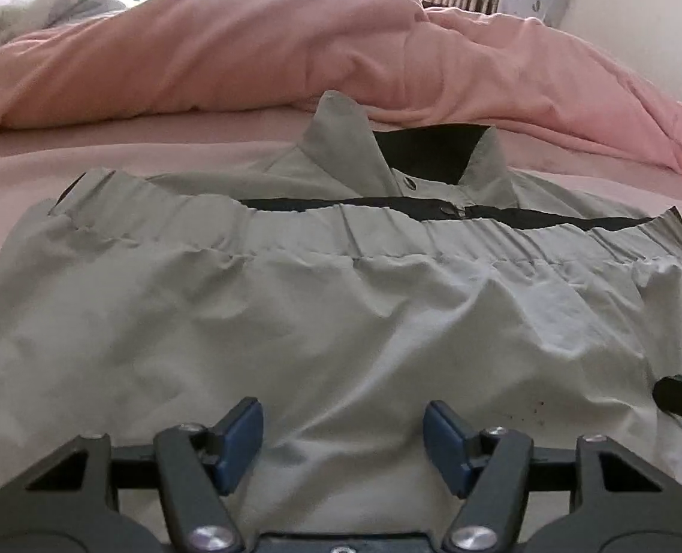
Operator: Tell me how much more distant the surface at 356,133 is than the surface at 73,271. [m] Roughly is fine. Format: JSON
Robot: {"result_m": 0.13}
Operator: Along the viewing direction, how far away is the surface at 304,206? [m] Roughly is fine. Format: JSON
Robot: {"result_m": 0.27}
Operator: Please report the distance between the lens and the surface at 31,404. [m] Roughly is fine. Format: JSON
Robot: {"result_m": 0.12}
Operator: Quick check: how far is the surface at 31,404 from the surface at 617,523? [m] Roughly is fine. Format: JSON
Robot: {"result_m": 0.17}
Operator: How far off is the surface at 617,523 from whoever took this picture? [m] Roughly is fine. Format: JSON
Robot: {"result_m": 0.05}
Operator: How far is the surface at 415,215 from where the picture was taken? [m] Roughly is fine. Format: JSON
Robot: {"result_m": 0.28}
Operator: So how far away from us is the surface at 307,390 in this picture? [m] Roughly is fine. Format: JSON
Robot: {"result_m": 0.16}
